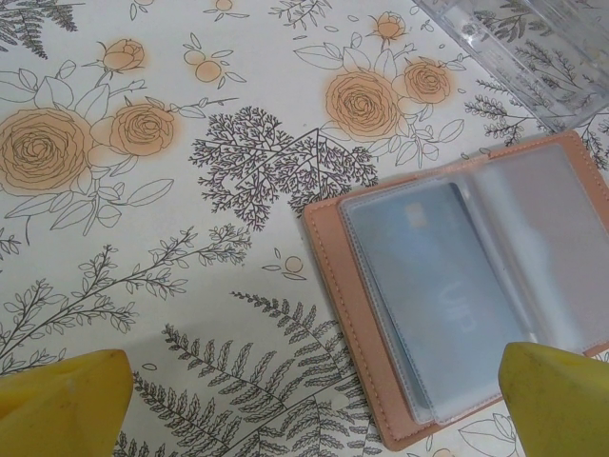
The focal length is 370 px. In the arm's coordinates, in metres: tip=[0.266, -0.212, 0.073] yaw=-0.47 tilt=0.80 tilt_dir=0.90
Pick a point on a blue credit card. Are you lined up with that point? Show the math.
Blue credit card: pixel (428, 287)
Where the gripper would land, going straight down: (285, 361)
Gap right in the image: about 0.060 m
Gap up in the image: about 0.029 m
Image right, in the arm's axes = (cos(yaw), sin(yaw)) = (cos(-0.47), sin(-0.47)) = (0.892, -0.453)
Image up, in the arm's axes = (-sin(yaw), cos(yaw)) = (0.453, 0.892)
Move = gap right * image right + gap up * image up = 0.060 * (0.892, -0.453) + 0.029 * (0.453, 0.892) = (0.067, -0.001) m
Goal = tip + move = (0.266, -0.212) + (0.067, -0.001) = (0.333, -0.213) m
Length of the move = sqrt(0.067^2 + (-0.001)^2) = 0.067 m
Lined up (within 0.02 m)? 0.067 >= 0.02, so no
